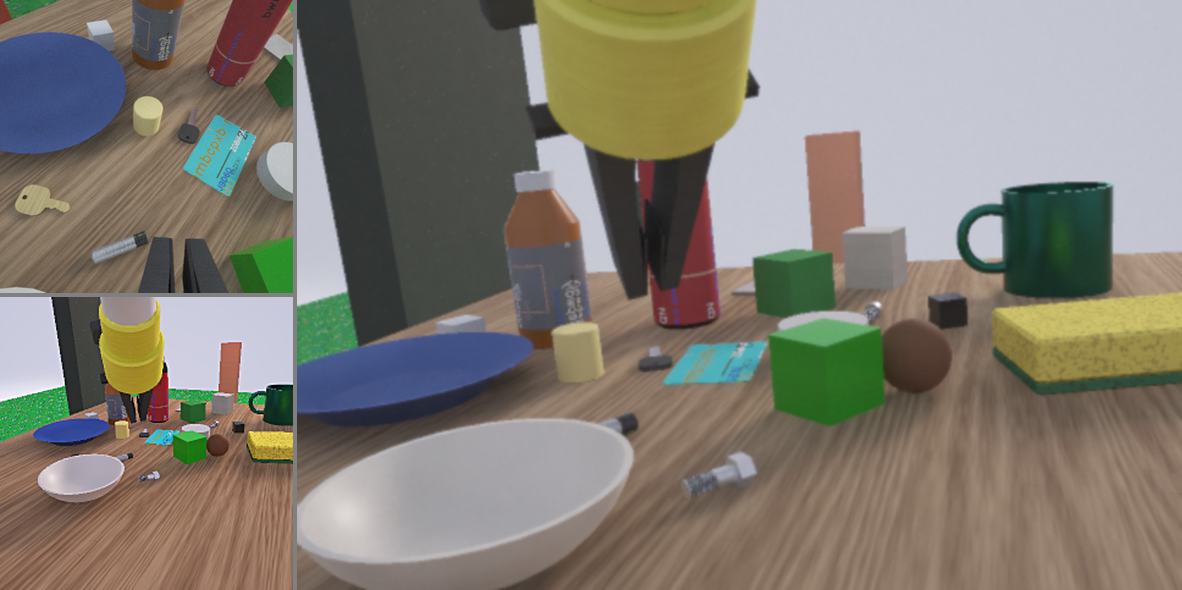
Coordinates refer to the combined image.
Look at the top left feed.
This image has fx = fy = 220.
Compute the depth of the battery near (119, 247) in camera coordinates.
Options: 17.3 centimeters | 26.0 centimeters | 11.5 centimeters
17.3 centimeters
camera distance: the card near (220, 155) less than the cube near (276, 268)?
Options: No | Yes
No
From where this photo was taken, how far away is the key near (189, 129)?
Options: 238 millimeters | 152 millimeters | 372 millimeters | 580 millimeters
238 millimeters
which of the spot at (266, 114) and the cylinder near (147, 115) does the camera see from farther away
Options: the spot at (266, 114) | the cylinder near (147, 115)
the spot at (266, 114)
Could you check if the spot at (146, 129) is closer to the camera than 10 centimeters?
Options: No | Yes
No
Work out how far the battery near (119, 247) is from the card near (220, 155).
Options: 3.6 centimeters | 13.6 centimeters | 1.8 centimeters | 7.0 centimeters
13.6 centimeters
